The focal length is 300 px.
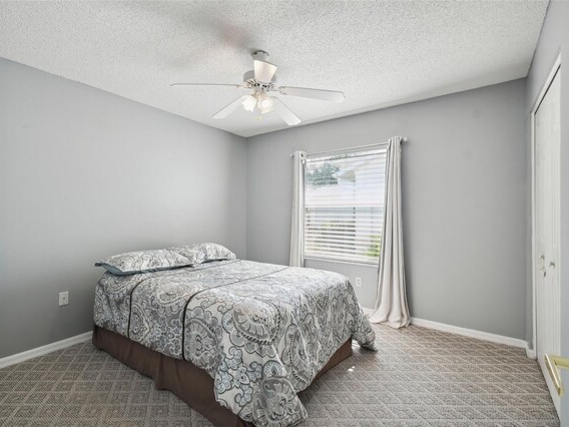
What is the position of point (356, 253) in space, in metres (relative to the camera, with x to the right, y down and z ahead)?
(0.91, 0.50, 3.87)

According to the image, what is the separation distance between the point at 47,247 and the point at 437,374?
3466 mm

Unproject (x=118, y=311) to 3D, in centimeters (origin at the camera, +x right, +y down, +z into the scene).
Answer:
(-136, 80, 249)

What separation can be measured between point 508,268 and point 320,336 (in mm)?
2027

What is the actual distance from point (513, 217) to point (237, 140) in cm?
363

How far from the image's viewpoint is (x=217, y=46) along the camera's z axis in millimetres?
2313

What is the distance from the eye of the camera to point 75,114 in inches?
115

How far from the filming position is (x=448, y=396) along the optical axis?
2093 mm

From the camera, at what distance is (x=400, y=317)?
3359 mm

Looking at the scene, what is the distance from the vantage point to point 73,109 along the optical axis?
9.51ft

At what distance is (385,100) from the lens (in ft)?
11.0

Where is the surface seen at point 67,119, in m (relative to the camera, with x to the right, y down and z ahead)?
(-2.05, -0.89, 2.87)

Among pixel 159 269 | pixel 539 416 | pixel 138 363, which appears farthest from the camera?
pixel 159 269

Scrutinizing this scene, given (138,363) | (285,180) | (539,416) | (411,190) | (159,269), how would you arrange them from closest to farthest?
(539,416)
(138,363)
(159,269)
(411,190)
(285,180)

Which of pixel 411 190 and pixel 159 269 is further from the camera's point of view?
pixel 411 190

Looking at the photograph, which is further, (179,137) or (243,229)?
(243,229)

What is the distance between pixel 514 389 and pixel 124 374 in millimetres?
2879

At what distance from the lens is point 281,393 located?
5.37ft

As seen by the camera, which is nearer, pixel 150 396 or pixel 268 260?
pixel 150 396

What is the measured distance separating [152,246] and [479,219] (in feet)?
11.6

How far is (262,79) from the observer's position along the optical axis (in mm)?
2246

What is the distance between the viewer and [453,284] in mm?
3175

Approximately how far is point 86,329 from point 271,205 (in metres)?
2.69
